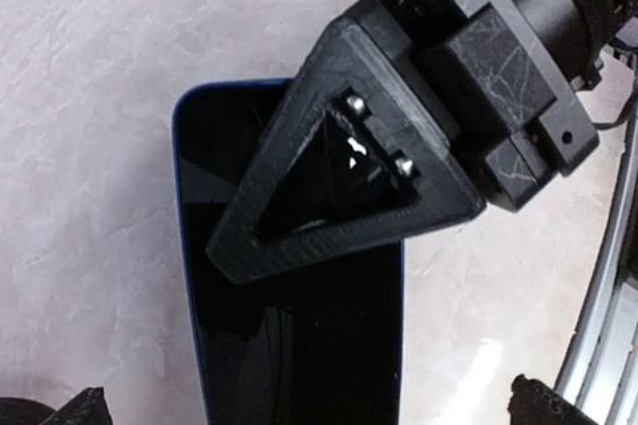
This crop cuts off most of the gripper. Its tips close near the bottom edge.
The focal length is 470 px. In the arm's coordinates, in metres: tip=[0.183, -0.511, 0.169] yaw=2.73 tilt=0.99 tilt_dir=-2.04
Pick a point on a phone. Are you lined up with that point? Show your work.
Phone: pixel (299, 348)
Going straight down, the gripper lands at: (297, 423)
Error right in the image: about 0.000 m
Error up in the image: about 0.025 m
Image right, in the arm's axes = (cos(yaw), sin(yaw)) = (cos(2.73), sin(2.73)) = (-0.916, 0.400)
Image up, in the arm's axes = (-sin(yaw), cos(yaw)) = (-0.400, -0.916)
Move = error right * image right + error up * image up = 0.000 * (-0.916, 0.400) + 0.025 * (-0.400, -0.916) = (-0.010, -0.023) m
Target = tip + move = (0.183, -0.511) + (-0.010, -0.023) = (0.173, -0.534) m
Length of the move = sqrt((-0.010)^2 + (-0.023)^2) = 0.025 m
Lined up (within 0.02 m)? 0.025 >= 0.02, so no
